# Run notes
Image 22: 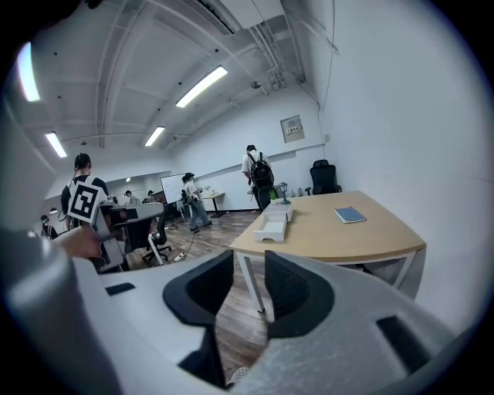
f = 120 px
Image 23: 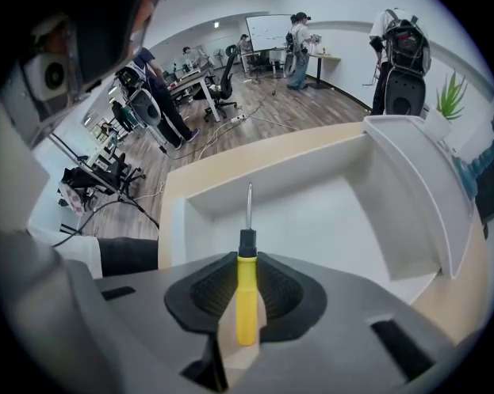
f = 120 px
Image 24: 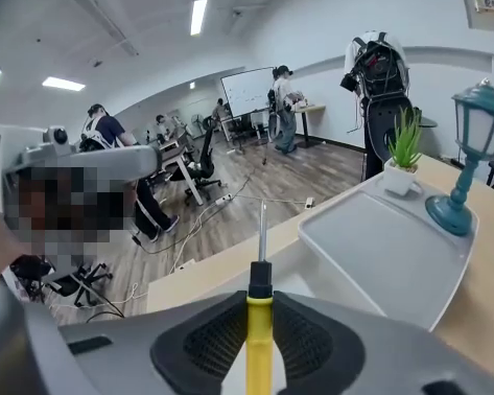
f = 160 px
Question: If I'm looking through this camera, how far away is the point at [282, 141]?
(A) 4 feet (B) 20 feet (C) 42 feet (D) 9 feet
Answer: (D)

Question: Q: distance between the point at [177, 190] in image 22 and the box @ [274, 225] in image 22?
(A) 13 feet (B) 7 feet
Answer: (A)

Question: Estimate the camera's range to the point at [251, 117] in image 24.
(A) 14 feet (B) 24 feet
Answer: (A)

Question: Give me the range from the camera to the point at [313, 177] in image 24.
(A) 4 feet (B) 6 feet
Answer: (B)

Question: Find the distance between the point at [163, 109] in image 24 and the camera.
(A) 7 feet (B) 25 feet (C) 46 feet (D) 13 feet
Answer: (D)

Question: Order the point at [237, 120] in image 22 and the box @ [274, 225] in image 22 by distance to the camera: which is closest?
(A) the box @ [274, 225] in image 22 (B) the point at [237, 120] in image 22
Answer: (A)

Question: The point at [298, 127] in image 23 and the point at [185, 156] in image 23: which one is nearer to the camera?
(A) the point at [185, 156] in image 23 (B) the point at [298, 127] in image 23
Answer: (B)

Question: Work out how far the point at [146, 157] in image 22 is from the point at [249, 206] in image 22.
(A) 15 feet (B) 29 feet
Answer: (A)

